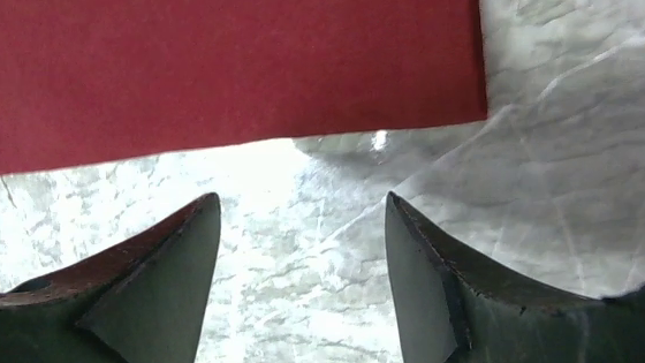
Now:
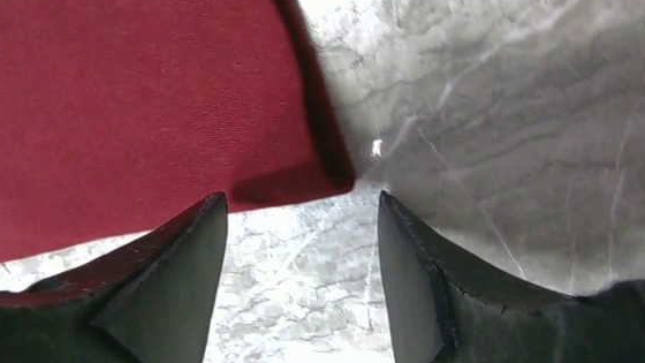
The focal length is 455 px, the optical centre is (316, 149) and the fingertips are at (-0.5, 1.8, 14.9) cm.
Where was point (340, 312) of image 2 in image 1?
[381, 288]
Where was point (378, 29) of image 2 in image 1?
[495, 14]
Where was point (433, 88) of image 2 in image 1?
[538, 80]
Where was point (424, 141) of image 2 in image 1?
[514, 131]
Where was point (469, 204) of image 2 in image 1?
[544, 198]
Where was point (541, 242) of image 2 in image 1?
[607, 243]
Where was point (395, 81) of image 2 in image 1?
[501, 68]
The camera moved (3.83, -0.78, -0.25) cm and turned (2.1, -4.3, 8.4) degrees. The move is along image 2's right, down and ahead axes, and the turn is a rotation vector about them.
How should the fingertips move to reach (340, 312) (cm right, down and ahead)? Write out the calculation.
Same point in image 1: (381, 288)
Lens distortion: small
Corrected for the turn = (381, 288) rotated by (-2.1, 4.3, -8.4) degrees = (439, 295)
Shift in x = 439 - 340 = 99 px
Pixels from centre = 439 - 316 = 123 px
Depth = (focal length * move right - pixels from centre * move ahead) / shift = (455 * 3.83 - 123 * (-0.25)) / 99 = (1742.65 - (-30.75)) / 99 = 1773.4 / 99 = 17.9 cm
Right of the camera = (x - centre x) * depth / focal length = (340 - 316) * 17.9 / 455 = 0.9 cm
Down from the camera = (y - centre y) * depth / focal length = (312 - 149) * 17.9 / 455 = 6.4 cm
Offset = (right, down, depth) - fingertips = (0.9, 6.4, 17.9) - (-0.5, 1.8, 14.9) = (1.4, 4.6, 3.0) cm
Between the fingers? no
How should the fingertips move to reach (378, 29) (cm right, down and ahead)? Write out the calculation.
Same point in image 1: (495, 14)
Lens distortion: small
Corrected for the turn = (495, 14) rotated by (-2.1, 4.3, -8.4) degrees = (512, 0)
Shift in x = 512 - 378 = 134 px
Pixels from centre = 512 - 316 = 196 px
Depth = (focal length * move right - pixels from centre * move ahead) / shift = (455 * 3.83 - 196 * (-0.25)) / 134 = (1742.65 - (-49)) / 134 = 1791.65 / 134 = 13.4 cm
Right of the camera = (x - centre x) * depth / focal length = (378 - 316) * 13.4 / 455 = 1.8 cm
Down from the camera = (y - centre y) * depth / focal length = (29 - 149) * 13.4 / 455 = -3.5 cm
Offset = (right, down, depth) - fingertips = (1.8, -3.5, 13.4) - (-0.5, 1.8, 14.9) = (2.3, -5.3, -1.5) cm
Between the fingers? no
